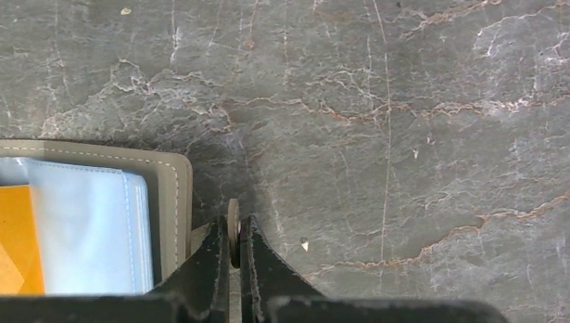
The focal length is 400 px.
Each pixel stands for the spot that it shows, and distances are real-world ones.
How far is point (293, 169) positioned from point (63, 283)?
0.095 metres

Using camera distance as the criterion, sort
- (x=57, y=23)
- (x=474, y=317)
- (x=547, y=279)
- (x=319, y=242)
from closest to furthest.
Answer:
(x=474, y=317) → (x=57, y=23) → (x=319, y=242) → (x=547, y=279)

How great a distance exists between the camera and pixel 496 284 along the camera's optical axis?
0.182 m

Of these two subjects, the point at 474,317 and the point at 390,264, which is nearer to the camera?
the point at 474,317

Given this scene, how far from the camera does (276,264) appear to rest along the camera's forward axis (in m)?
0.096

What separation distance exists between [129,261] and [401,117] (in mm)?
117

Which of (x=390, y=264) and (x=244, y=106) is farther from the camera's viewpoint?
(x=390, y=264)

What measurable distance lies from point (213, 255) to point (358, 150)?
81 millimetres

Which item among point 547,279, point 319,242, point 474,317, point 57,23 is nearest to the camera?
point 474,317

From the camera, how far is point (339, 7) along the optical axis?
6.01 inches

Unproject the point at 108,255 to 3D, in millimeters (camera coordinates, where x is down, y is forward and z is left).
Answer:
(34, 137, 64)

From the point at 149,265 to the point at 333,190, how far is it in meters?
0.076

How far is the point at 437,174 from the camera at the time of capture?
0.169 m

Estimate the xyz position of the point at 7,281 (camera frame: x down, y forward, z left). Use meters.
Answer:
(0.041, 0.126, 0.096)

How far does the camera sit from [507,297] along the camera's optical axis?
0.605 ft

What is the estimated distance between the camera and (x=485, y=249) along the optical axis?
0.179 metres

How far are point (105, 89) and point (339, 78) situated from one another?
0.283 ft

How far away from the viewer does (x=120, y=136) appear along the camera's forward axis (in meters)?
0.140

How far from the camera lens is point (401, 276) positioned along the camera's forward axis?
17.2 cm

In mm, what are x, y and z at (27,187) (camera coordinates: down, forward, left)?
(9, 129, 89)

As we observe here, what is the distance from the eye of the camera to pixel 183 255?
0.143 m

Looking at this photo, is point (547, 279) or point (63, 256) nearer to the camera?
point (63, 256)

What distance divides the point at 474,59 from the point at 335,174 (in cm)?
7.1
